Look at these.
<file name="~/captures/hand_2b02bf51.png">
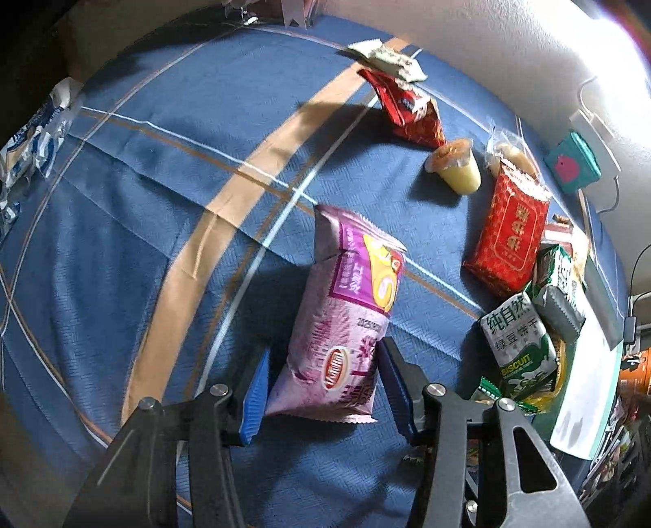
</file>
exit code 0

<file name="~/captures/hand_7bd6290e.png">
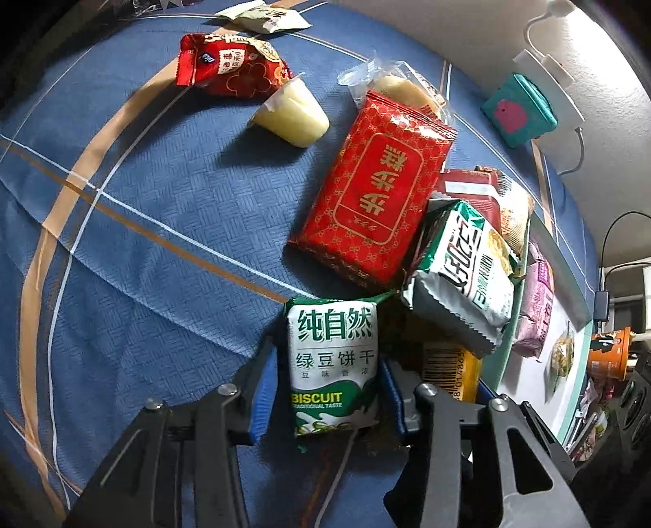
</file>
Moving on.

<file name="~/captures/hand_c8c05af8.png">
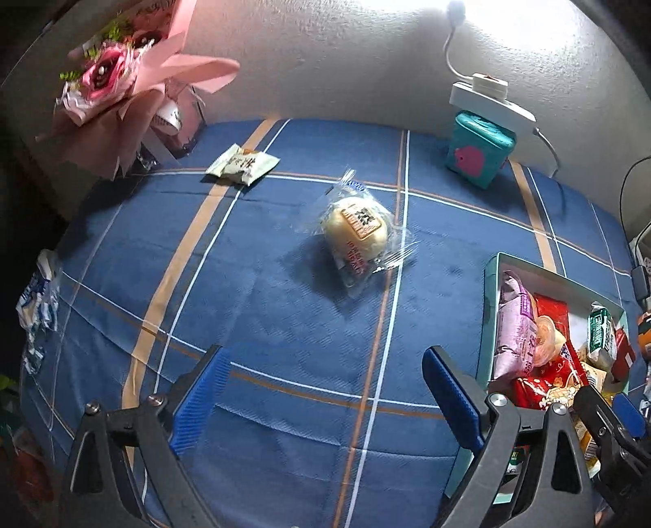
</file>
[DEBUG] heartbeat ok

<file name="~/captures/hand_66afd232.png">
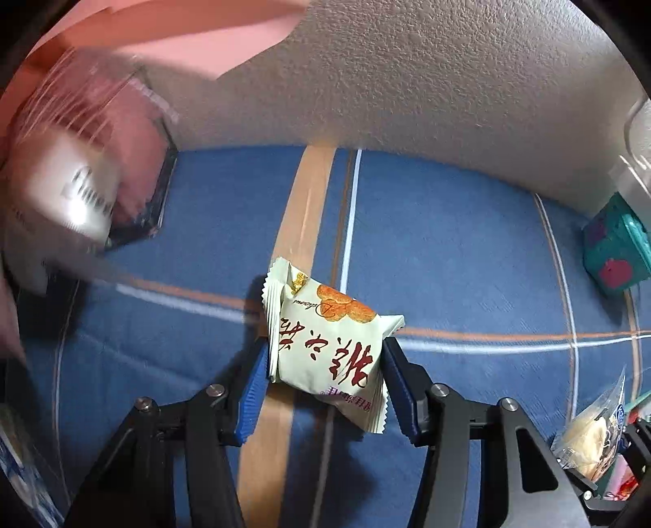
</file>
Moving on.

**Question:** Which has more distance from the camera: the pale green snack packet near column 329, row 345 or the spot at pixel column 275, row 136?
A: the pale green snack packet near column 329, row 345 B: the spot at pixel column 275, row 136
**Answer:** B

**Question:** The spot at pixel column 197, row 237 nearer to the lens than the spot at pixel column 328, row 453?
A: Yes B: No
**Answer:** B

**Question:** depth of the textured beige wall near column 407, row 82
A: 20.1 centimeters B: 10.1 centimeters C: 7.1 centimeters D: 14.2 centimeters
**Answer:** D

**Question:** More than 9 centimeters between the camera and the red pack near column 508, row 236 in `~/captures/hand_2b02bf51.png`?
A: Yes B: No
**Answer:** A

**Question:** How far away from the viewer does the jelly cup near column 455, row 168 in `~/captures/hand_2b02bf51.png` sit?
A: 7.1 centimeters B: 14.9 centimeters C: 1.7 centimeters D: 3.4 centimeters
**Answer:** B

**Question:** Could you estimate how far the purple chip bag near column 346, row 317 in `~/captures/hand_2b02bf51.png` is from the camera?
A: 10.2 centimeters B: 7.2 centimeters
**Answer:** A

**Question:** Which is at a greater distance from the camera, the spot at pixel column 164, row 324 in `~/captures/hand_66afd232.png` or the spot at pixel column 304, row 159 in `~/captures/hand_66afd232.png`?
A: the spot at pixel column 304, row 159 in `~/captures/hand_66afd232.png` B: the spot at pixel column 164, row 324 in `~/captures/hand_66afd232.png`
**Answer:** A

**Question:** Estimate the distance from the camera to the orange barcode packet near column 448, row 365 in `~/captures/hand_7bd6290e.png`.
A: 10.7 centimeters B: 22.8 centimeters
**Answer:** A

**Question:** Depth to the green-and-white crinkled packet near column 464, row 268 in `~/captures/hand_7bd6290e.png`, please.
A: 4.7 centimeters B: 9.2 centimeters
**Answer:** B

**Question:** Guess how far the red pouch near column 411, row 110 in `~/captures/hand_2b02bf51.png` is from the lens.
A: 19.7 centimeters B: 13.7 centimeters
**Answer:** B

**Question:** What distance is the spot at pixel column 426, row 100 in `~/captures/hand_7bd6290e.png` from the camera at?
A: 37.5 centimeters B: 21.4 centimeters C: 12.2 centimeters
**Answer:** C

